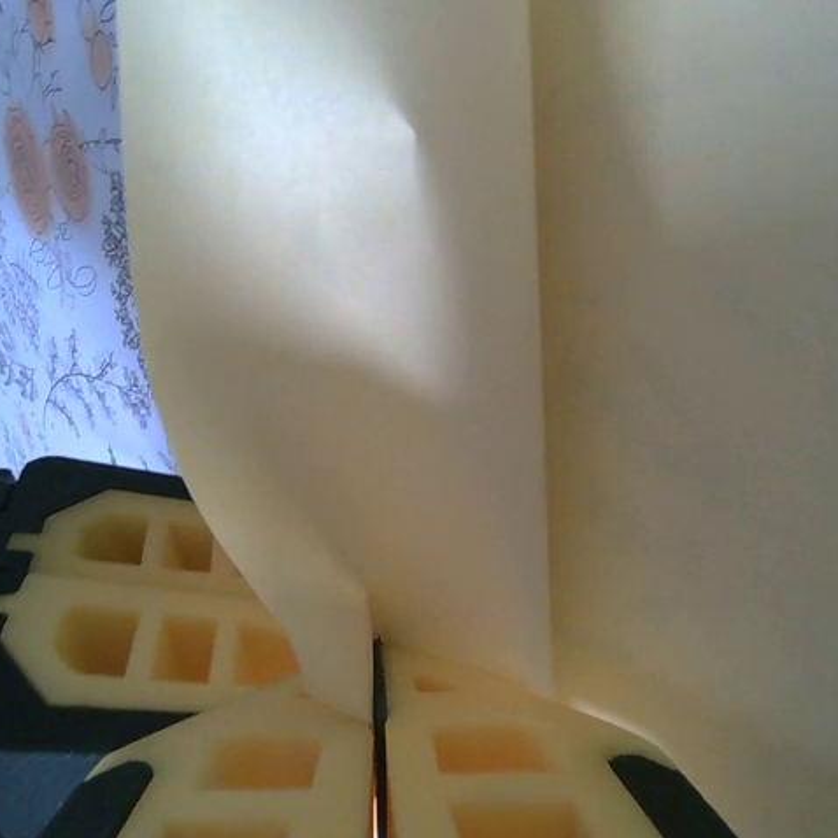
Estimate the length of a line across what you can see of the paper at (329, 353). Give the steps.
Real size ≈ 4.6 cm
Edge pixels: (147, 360), (541, 345)
Size in the image = √((541 - 147)² + (360 - 345)²) = 394 px
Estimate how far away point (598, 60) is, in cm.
6.9
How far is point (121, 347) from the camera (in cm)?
19.5
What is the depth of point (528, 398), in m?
0.076
